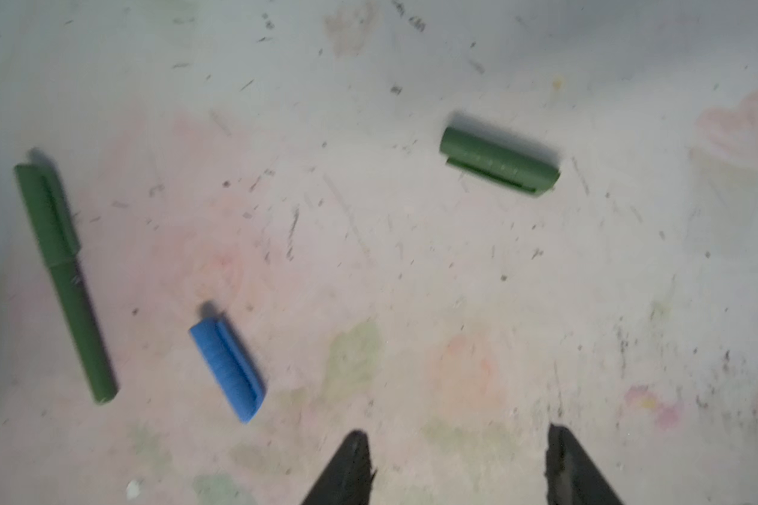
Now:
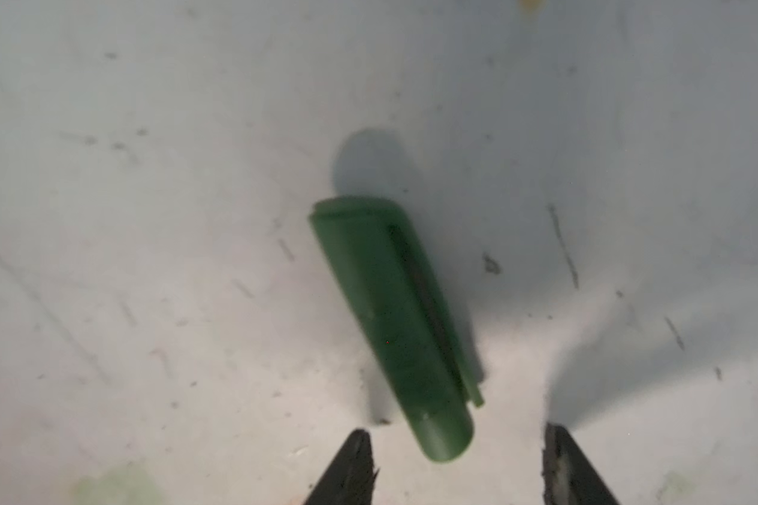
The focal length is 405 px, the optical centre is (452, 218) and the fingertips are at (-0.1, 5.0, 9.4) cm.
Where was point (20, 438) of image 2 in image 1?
[316, 306]
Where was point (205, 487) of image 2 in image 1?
[405, 333]
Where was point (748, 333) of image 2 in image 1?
[669, 211]
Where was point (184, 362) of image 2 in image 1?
[410, 249]
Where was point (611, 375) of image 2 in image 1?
[612, 241]
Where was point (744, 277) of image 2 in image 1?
[659, 183]
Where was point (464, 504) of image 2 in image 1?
[545, 334]
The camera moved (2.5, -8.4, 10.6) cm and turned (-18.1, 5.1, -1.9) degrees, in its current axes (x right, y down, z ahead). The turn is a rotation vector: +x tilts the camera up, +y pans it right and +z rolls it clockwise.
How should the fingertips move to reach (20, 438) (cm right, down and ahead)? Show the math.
Match in image 1: (316, 306)
Lens distortion: small
Corrected for the turn = (316, 306) rotated by (18.1, -5.1, 1.9) degrees = (276, 172)
Disparity in y = 172 - 438 = -266 px
Pixels from centre = 172 - 218 = -46 px
Depth = (focal length * move down - pixels from centre * move ahead) / disparity = (405 * (-8.4) - (-46) * 10.6) / (-266) = (-3402 - (-487.6)) / (-266) = -2914.4 / (-266) = 11.0 cm
Right of the camera ≈ -11.8 cm
Down from the camera ≈ 5.6 cm
From the fingertips = (right, down, depth) - fingertips = (-11.8, 5.6, 11.0) - (-0.1, 5.0, 9.4) = (-11.7, 0.6, 1.6) cm
Between the fingers? no
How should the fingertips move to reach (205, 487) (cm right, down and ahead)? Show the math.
Match in image 1: (405, 333)
Lens distortion: small
Corrected for the turn = (405, 333) rotated by (18.1, -5.1, 1.9) degrees = (369, 201)
Disparity in y = 201 - 487 = -286 px
Pixels from centre = 201 - 218 = -17 px
Depth = (focal length * move down - pixels from centre * move ahead) / disparity = (405 * (-8.4) - (-17) * 10.6) / (-286) = (-3402 - (-180.2)) / (-286) = -3221.8 / (-286) = 11.3 cm
Right of the camera ≈ -7.0 cm
Down from the camera ≈ 7.0 cm
From the fingertips = (right, down, depth) - fingertips = (-7.0, 7.0, 11.3) - (-0.1, 5.0, 9.4) = (-6.9, 2.0, 1.9) cm
Between the fingers? no
